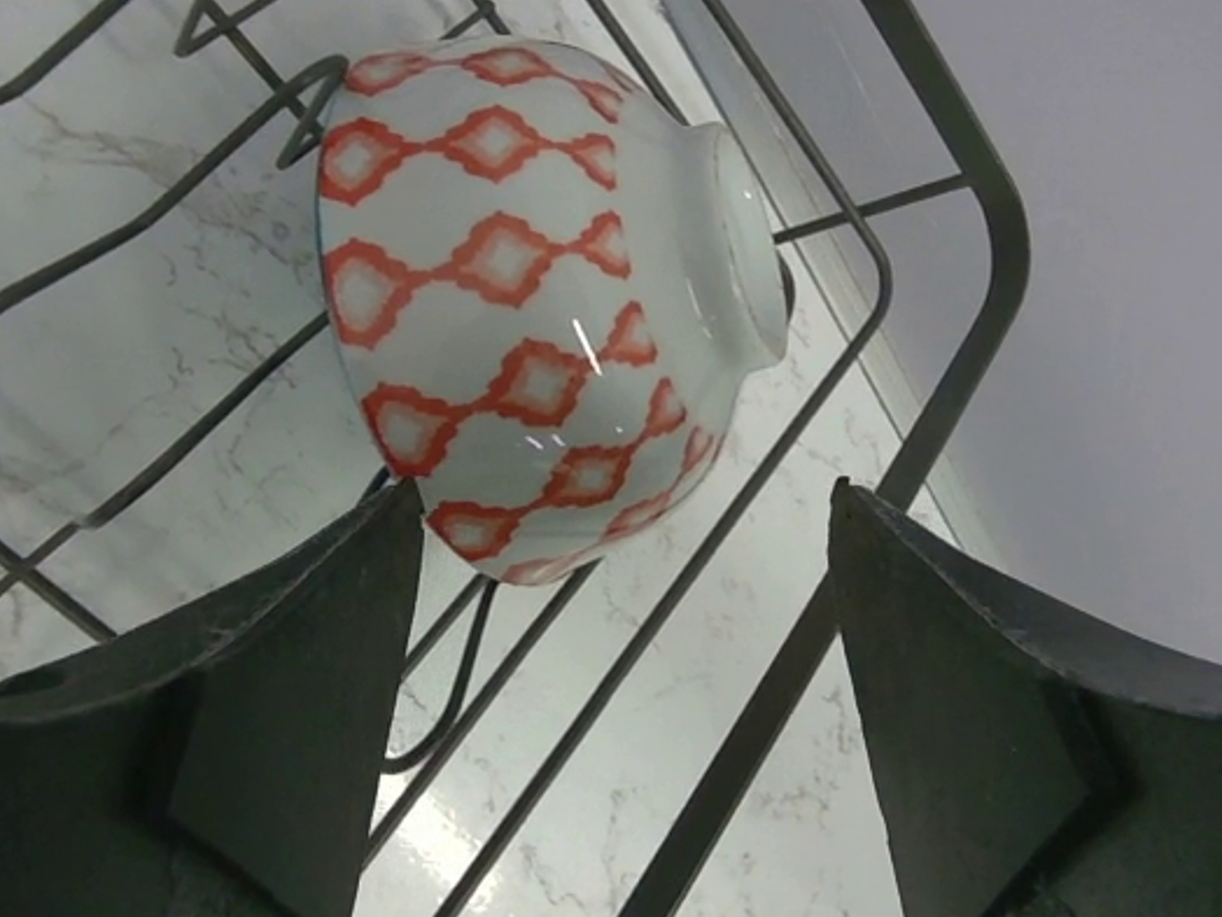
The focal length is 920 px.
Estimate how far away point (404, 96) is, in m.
0.16
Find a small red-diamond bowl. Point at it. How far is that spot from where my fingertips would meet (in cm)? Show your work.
Where the fingertips would meet: at (622, 508), depth ~ 14.9 cm
Small red-diamond bowl: at (535, 309), depth ~ 14.8 cm
Ahead = object depth - fingertip depth = 14.8 - 14.9 = -0.1 cm
Right of the fingertips ~ -1.4 cm
Down from the fingertips ~ -3.2 cm
Total distance = sqrt(ahead**2 + right**2 + down**2) = sqrt((-0.1)**2 + (-1.4)**2 + (-3.2)**2) = 3.5 cm
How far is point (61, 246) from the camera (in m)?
0.20
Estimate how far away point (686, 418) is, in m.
0.17
